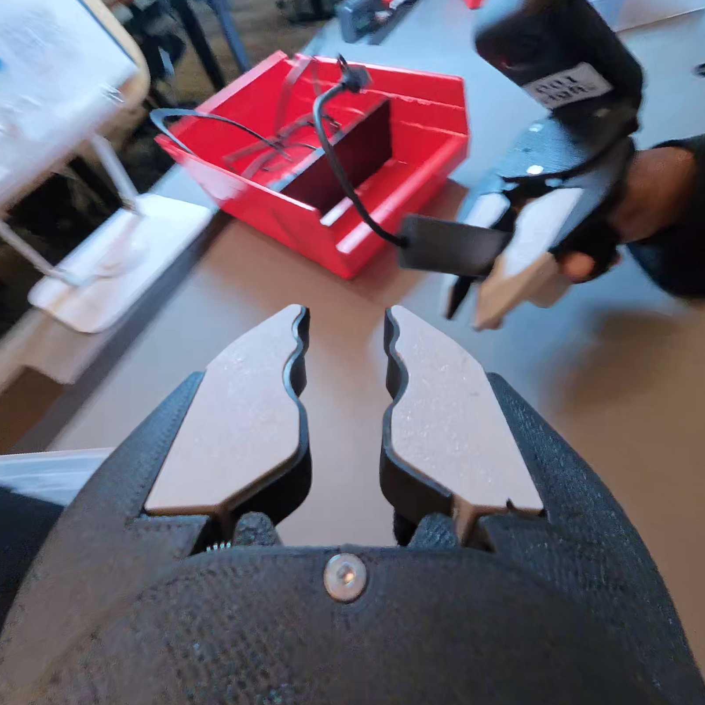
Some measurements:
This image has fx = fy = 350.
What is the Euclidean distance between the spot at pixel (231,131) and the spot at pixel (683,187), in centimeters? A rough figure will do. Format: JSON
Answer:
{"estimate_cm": 48}
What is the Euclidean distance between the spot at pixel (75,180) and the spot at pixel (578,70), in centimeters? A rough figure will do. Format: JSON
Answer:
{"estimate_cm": 252}
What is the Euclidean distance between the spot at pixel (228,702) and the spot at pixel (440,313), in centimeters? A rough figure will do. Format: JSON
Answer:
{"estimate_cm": 31}
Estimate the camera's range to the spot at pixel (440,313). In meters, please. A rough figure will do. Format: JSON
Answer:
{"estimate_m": 0.33}
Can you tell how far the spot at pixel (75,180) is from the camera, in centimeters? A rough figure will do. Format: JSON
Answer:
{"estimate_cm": 190}
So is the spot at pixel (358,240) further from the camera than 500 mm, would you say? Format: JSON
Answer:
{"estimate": false}
